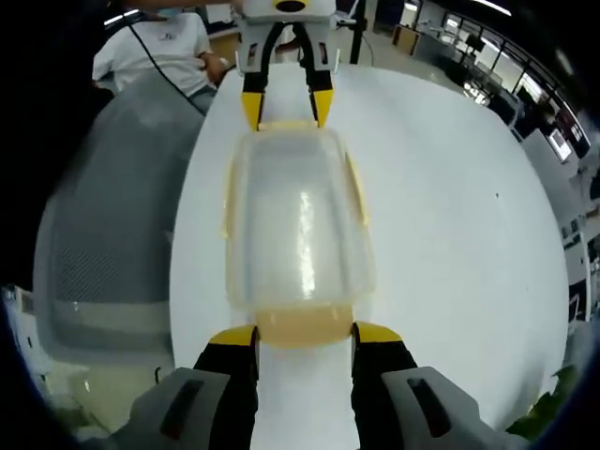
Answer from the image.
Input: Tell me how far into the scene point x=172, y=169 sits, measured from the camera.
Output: 10.7 in or so.
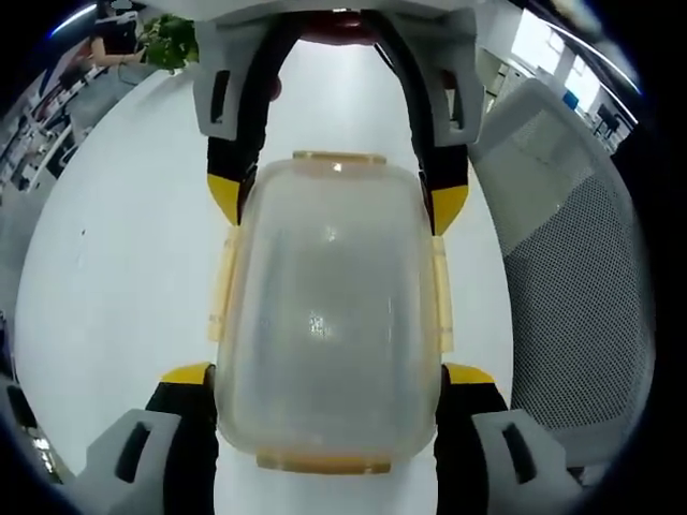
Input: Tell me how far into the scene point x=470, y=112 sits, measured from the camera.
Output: 2.6 in or so.
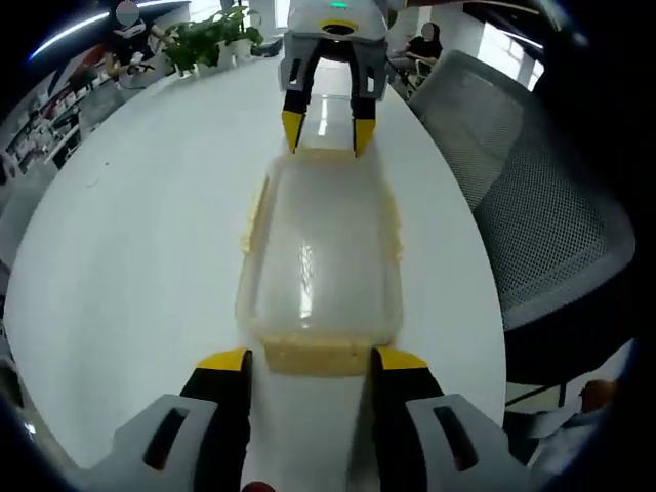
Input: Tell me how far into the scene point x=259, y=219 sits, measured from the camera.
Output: 6.8 in or so.
